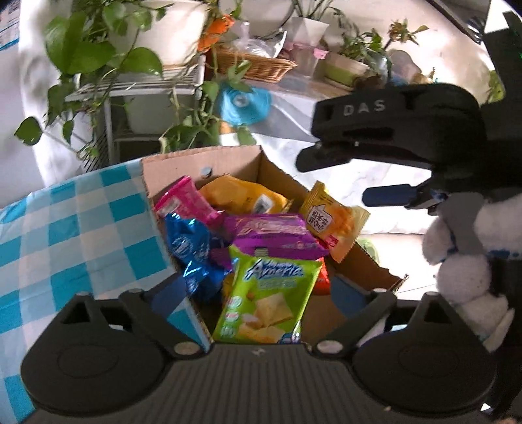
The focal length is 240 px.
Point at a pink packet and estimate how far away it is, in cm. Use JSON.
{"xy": [182, 199], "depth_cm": 30.2}
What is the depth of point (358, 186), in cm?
63.8
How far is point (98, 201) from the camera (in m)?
0.333
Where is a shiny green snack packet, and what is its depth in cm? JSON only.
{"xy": [265, 307], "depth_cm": 16.9}
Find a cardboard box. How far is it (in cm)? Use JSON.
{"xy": [245, 162], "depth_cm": 37.2}
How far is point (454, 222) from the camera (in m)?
0.089
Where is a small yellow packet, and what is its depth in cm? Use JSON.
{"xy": [227, 193], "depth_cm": 30.5}
